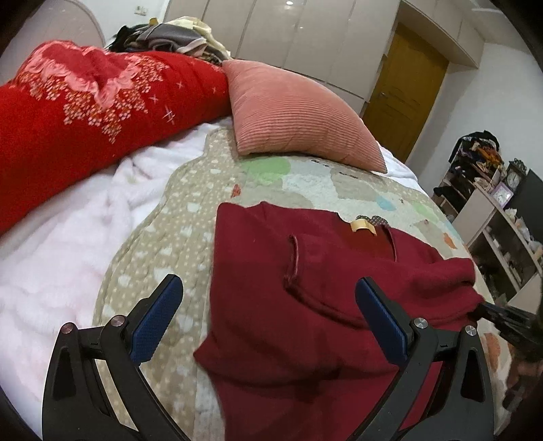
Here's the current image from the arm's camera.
Distance to the point at [91, 268] exceeds distance to the point at [256, 365] by how much in millimeters? 30 mm
Distance to the point at [432, 187] exceeds distance to the point at [174, 304] by how much in millimeters? 2039 mm
Distance to the point at [417, 75] exceeds distance to the point at [424, 298] by how much in millimeters? 1573 mm
The point at [326, 57] — depth in millimeters? 1383 mm
What is the true 3D distance from the point at [326, 57] to the point at [91, 268] in millimeters? 2066 mm
